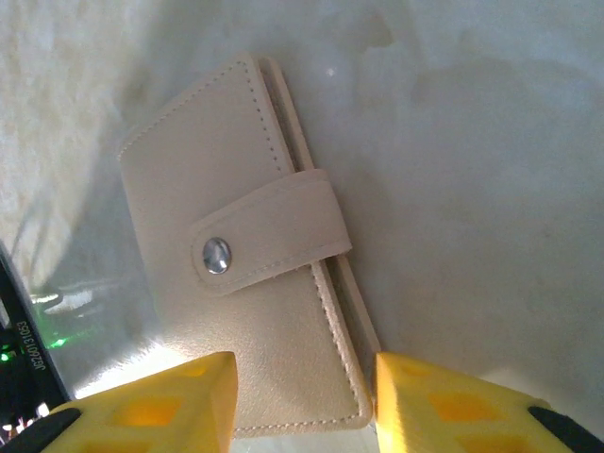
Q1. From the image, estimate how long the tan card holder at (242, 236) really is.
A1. I'd say 10.9 cm.

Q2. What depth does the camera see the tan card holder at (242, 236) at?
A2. 10.0 cm.

